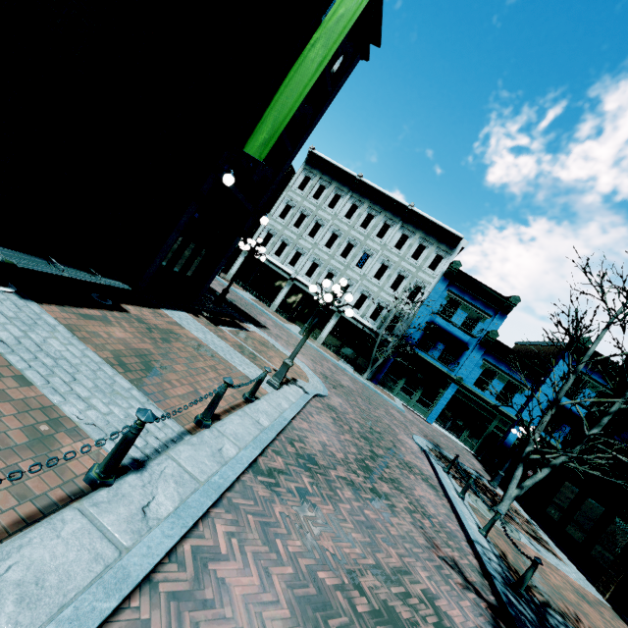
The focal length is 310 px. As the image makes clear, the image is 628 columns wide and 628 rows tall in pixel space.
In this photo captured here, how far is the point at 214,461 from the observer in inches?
175

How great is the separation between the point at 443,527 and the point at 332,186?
83.3ft

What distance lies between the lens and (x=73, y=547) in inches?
97.6

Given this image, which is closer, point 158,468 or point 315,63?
point 158,468

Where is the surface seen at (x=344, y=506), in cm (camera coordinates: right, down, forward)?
(57, 356, 580)

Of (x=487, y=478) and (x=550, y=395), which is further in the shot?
(x=550, y=395)

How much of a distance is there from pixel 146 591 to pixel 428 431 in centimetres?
2079

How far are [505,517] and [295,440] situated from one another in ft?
34.3

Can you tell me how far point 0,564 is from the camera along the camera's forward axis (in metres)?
2.13

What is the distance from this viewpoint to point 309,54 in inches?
329

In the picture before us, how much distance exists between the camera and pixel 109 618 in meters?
2.34

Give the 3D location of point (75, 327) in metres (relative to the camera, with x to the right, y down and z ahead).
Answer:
(-4.13, 0.23, 5.43)

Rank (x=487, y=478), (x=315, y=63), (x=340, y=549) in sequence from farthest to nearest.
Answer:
(x=487, y=478) > (x=315, y=63) > (x=340, y=549)

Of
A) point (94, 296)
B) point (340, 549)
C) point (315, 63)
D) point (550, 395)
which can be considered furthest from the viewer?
point (550, 395)

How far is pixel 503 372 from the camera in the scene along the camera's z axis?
76.9 ft

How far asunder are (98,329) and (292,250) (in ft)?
74.1

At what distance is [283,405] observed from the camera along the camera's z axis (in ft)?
26.6

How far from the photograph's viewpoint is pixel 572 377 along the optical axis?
1079 centimetres

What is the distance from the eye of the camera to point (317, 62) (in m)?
8.31

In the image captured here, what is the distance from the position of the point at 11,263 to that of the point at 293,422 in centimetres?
631

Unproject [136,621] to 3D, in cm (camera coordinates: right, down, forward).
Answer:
(-137, 238, 243)

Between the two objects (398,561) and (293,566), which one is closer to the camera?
(293,566)

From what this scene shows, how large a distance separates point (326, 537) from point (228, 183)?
819 centimetres
